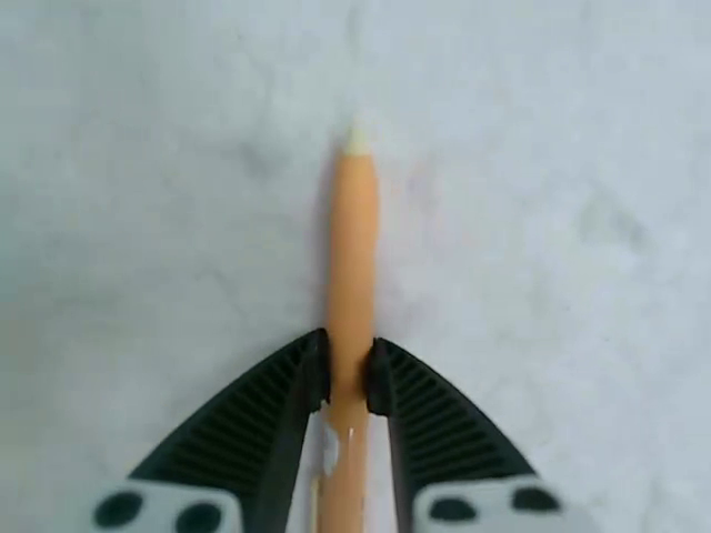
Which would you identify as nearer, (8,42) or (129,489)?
(129,489)

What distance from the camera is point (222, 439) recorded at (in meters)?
0.090

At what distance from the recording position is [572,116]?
12.5 centimetres

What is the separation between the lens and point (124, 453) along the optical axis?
139 millimetres

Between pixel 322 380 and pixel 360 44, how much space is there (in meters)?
0.081

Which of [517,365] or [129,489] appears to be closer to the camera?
[129,489]

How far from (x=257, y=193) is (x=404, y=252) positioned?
0.133 feet

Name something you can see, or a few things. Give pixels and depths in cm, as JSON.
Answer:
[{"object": "orange pen", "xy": [353, 243], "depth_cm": 12.3}]

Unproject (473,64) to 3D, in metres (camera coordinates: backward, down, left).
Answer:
(-0.122, -0.049, -0.026)

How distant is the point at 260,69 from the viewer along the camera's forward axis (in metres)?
0.122

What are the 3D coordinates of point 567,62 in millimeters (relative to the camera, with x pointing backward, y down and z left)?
(-123, -50, -49)

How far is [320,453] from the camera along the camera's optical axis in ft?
0.441

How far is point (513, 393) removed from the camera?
13.7cm

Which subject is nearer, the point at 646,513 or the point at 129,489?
the point at 129,489

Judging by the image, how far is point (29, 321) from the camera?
0.132m

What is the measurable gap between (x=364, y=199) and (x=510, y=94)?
4.4 centimetres

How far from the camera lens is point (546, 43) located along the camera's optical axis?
0.399 ft

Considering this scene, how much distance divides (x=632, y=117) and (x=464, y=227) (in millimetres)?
49
